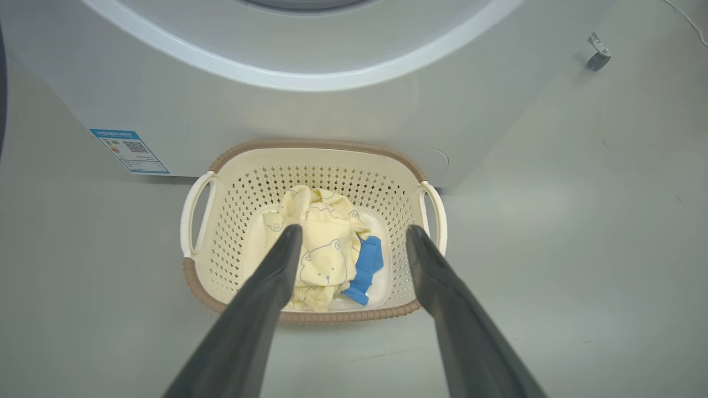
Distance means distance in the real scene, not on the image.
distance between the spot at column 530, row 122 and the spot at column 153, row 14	0.757 m.
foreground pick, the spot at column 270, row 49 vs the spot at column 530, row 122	The spot at column 270, row 49.
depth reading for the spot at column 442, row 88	0.303 m.
